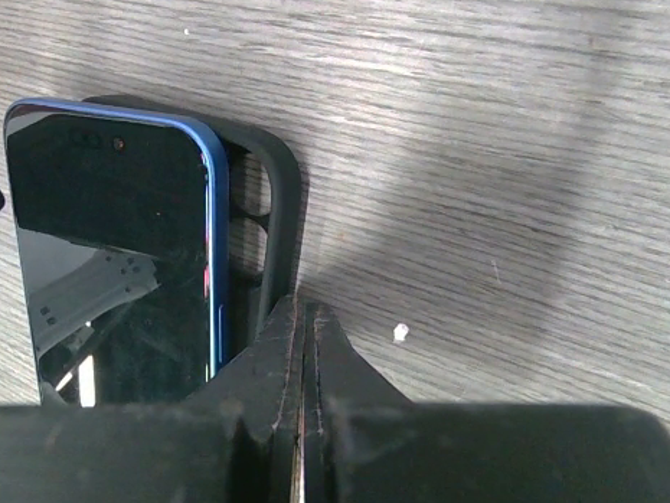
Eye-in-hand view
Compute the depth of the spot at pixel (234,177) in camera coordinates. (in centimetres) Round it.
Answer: 15 centimetres
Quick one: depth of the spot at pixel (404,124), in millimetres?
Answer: 127 millimetres
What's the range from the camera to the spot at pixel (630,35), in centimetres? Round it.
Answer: 10 centimetres
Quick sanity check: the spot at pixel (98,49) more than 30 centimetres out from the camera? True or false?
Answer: False
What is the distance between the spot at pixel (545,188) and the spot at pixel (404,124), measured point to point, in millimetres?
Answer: 33 millimetres
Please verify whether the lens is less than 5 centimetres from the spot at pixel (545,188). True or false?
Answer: False
